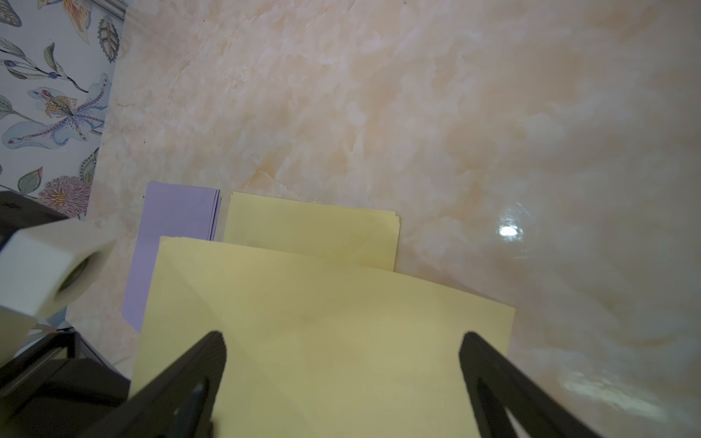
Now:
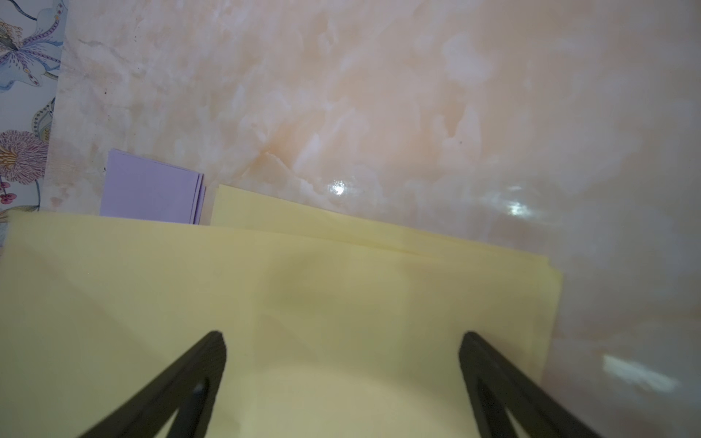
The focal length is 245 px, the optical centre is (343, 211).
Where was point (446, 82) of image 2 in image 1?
[348, 124]
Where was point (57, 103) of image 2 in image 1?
[100, 152]
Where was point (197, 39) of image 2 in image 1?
[214, 104]
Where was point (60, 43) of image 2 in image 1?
[104, 107]
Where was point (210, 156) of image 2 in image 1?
[224, 177]
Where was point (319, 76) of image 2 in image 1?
[288, 124]
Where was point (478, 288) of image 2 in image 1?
[364, 225]
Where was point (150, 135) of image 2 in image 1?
[180, 169]
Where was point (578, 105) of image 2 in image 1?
[399, 132]
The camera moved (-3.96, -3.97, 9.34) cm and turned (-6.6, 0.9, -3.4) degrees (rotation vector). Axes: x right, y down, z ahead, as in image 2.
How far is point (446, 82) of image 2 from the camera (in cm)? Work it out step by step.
Match in image 1: (348, 124)
Lens distortion: small, but non-square pixels can throw off triangulation
Depth ≈ 10.9 cm
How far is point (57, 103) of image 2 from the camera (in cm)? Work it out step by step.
Match in image 1: (100, 152)
Lens distortion: small, but non-square pixels can throw off triangulation
Depth ≈ 44.3 cm
